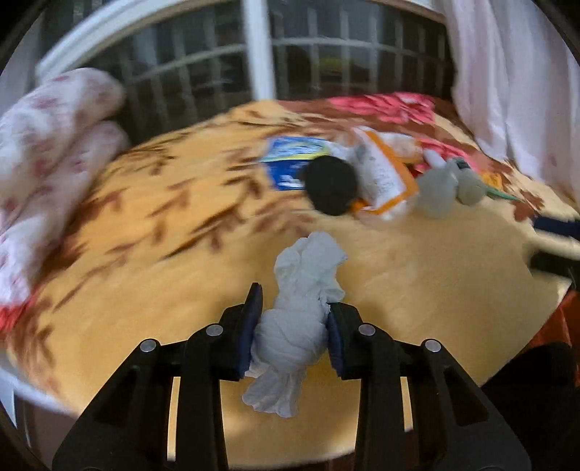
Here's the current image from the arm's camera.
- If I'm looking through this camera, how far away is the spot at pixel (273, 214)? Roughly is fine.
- about 25 cm
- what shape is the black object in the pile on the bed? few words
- rounded, roughly circular
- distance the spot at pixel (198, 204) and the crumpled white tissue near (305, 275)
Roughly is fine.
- about 22 cm
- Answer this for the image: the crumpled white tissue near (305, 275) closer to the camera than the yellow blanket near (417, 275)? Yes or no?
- yes
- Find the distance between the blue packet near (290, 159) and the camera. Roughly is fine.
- about 25 cm
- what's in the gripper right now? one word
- tissue
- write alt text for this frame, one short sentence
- A black gripper holds something white and crumpled above a bed with a pile of small items on it.
